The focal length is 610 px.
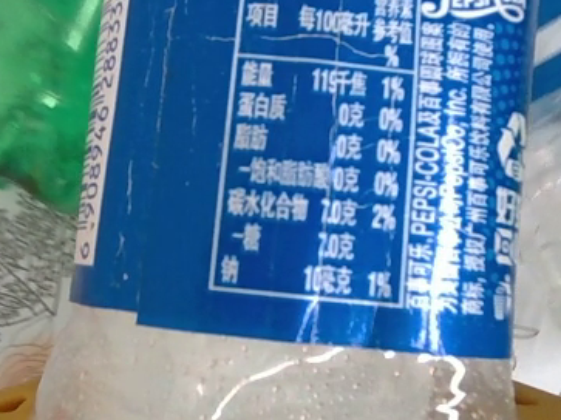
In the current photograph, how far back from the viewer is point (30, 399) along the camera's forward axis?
3.13 inches

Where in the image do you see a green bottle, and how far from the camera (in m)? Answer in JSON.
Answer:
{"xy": [10, 116], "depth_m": 0.163}

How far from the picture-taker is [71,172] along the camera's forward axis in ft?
0.56

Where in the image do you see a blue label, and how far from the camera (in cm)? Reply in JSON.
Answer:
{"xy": [295, 147], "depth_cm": 5.5}

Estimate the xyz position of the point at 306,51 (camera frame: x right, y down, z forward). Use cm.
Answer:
(0.2, -1.5, 5.6)

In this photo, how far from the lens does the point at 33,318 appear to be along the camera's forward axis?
0.667 ft

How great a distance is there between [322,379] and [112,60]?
0.121 ft

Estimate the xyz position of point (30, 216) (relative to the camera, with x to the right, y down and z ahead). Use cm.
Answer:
(-8.8, 0.2, 20.9)

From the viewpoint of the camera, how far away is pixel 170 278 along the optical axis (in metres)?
0.06

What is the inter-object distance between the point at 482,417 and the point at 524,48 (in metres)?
0.04

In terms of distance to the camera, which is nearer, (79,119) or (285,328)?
(285,328)

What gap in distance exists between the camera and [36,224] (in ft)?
0.68

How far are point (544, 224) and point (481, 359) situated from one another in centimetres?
16.2

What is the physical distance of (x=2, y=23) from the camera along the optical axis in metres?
0.17

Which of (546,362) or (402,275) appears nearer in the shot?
(402,275)

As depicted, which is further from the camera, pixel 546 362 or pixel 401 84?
pixel 546 362

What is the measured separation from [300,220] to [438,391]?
2.0 cm

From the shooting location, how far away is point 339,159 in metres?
0.06

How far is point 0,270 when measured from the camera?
0.21m
